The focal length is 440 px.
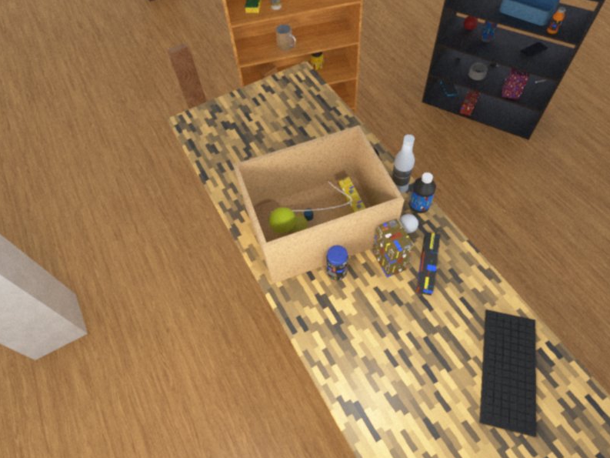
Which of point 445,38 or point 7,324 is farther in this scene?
point 445,38

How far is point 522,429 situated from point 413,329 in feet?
1.13

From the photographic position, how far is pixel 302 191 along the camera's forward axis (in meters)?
1.49

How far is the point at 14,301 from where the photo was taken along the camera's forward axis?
5.682 ft

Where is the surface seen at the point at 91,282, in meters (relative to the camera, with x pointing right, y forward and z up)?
(-1.125, 2.312, -0.284)

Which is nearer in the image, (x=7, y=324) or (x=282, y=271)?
(x=282, y=271)

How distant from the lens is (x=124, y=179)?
2670 mm

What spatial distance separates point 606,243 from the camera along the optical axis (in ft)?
7.45

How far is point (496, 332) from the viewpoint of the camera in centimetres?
118.6

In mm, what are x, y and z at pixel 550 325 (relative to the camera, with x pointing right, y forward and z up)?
(1156, 2063, -453)

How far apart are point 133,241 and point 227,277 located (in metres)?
0.60

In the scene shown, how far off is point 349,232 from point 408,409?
48.3 cm

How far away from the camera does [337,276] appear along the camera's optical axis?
1.28m

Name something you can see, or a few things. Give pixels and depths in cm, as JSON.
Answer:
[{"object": "bottle", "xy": [422, 193], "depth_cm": 133.0}, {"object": "ball", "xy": [408, 222], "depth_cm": 133.5}, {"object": "box", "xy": [392, 248], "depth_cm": 118.8}]

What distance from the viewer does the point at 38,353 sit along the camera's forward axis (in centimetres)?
207.6

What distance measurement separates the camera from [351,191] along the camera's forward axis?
135.1 centimetres

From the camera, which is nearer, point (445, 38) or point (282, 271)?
point (282, 271)

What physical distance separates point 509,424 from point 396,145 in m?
1.91
